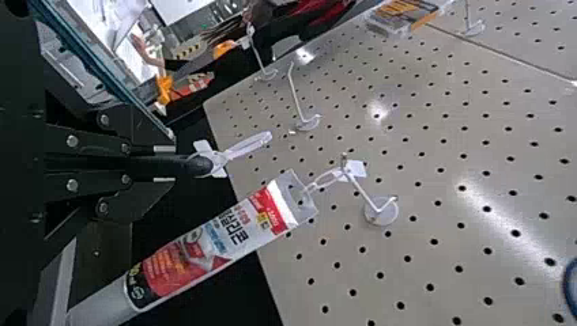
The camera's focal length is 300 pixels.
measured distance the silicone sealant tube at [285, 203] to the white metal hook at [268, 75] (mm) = 369
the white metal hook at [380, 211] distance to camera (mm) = 300
